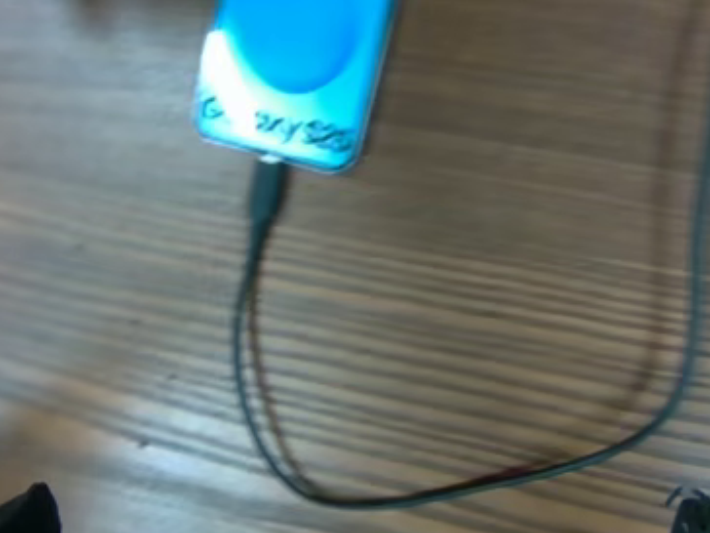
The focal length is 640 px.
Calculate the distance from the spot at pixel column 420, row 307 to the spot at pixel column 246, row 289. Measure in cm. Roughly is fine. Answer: 8 centimetres
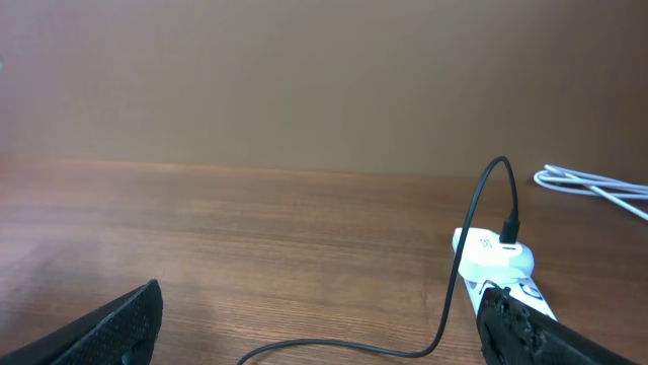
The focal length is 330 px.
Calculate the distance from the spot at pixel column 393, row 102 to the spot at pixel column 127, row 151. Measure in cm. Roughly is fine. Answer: 55 centimetres
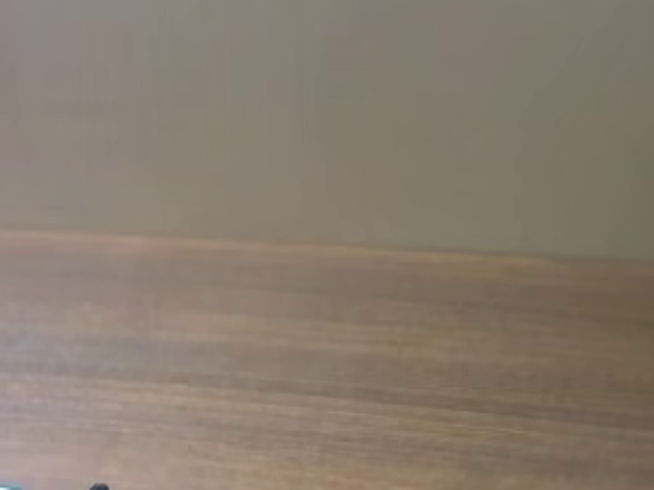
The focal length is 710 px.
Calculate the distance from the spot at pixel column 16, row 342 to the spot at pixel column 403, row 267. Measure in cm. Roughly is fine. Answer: 29 centimetres
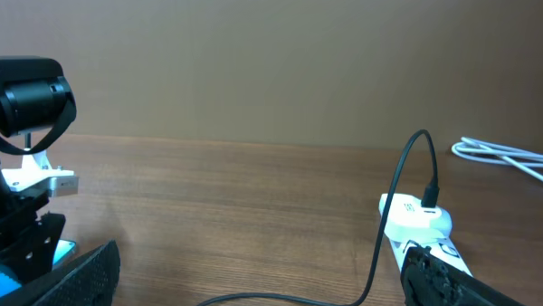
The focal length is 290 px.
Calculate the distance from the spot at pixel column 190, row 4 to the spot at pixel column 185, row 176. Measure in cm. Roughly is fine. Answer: 32 centimetres
